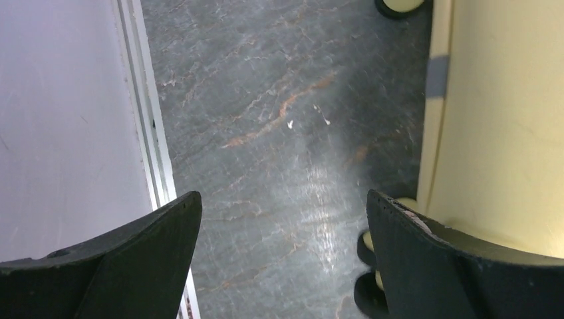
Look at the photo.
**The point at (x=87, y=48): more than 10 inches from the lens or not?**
Yes

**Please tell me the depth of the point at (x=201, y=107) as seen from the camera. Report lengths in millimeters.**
Approx. 396 millimeters

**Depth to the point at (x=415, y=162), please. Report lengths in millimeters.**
Approx. 347 millimeters

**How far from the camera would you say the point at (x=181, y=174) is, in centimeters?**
Approx. 41.5 centimeters

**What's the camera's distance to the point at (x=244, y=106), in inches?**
Approx. 15.1 inches

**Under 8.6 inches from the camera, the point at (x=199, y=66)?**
No

